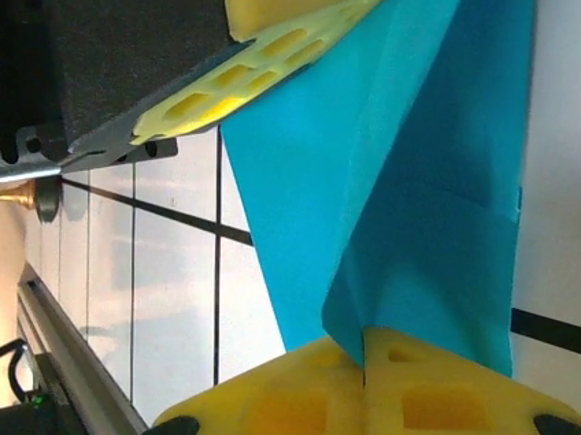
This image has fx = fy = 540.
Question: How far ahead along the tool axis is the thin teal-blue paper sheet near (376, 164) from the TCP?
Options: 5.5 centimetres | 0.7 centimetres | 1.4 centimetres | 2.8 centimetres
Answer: 2.8 centimetres

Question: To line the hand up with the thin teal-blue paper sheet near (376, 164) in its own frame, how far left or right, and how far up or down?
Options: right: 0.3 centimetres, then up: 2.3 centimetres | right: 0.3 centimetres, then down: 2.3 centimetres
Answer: right: 0.3 centimetres, then up: 2.3 centimetres

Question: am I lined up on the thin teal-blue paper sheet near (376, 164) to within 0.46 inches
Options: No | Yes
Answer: No

